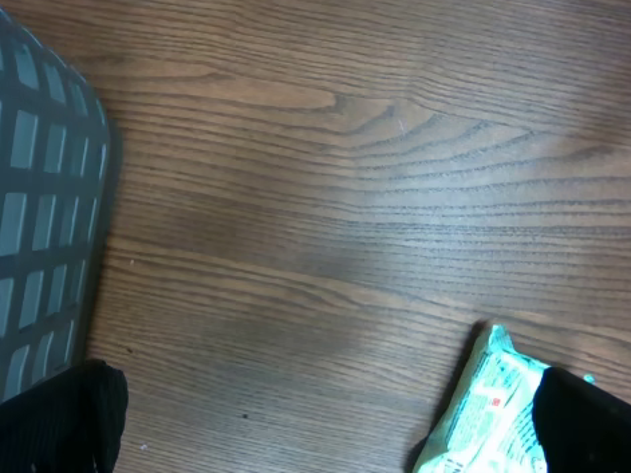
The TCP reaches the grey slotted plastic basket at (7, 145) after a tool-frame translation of 12.1cm to the left, 3.0cm up and 9.2cm forward.
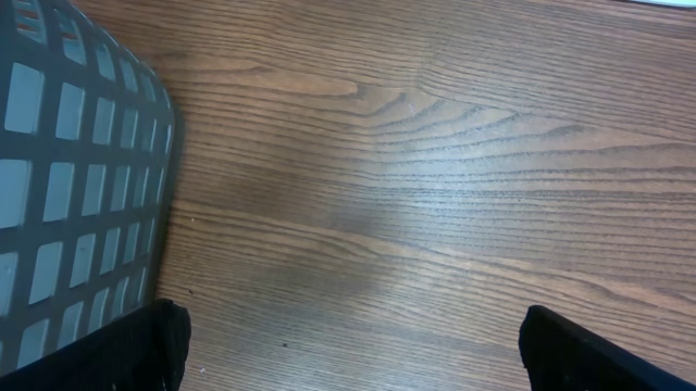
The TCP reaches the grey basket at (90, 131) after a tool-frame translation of 12.2cm to the left, 2.7cm up and 9.1cm forward.
